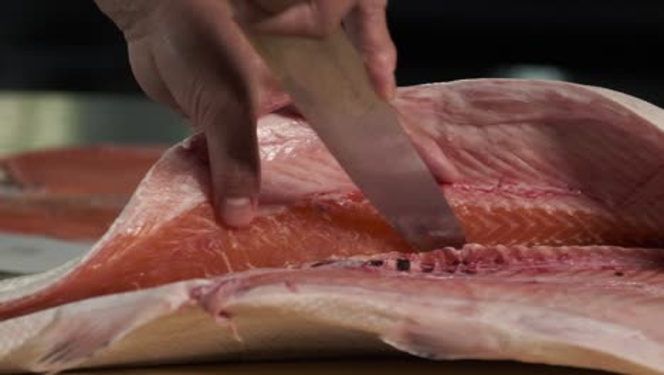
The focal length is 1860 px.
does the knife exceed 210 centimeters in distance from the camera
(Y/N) N
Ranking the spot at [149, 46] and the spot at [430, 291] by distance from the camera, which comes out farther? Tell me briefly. The spot at [149, 46] is further away.
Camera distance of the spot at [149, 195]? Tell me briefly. It's roughly 94.9 centimeters from the lens.
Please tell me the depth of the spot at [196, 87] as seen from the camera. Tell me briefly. Around 102.2 centimeters.
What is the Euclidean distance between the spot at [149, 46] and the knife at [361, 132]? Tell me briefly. Somewhere around 18.8 centimeters.
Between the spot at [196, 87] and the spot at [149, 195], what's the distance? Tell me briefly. Looks like 9.5 centimeters.
